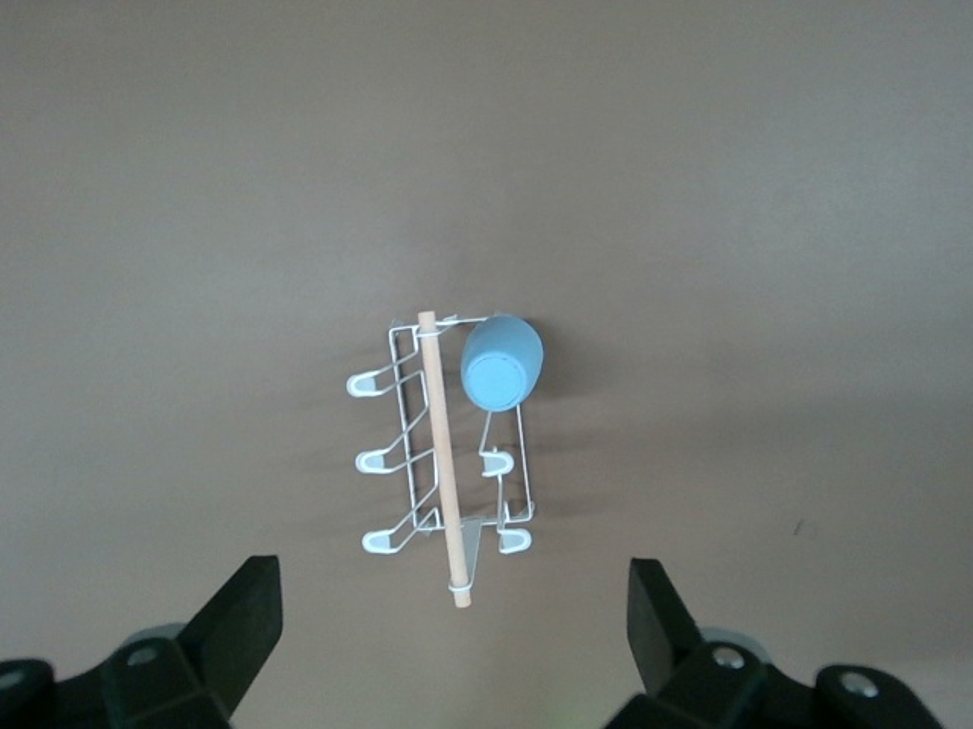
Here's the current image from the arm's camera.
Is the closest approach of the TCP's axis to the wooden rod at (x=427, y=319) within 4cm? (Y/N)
N.
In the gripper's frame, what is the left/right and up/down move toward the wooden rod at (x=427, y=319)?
41mm left, 76mm up.
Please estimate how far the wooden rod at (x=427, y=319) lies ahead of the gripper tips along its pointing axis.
315mm.
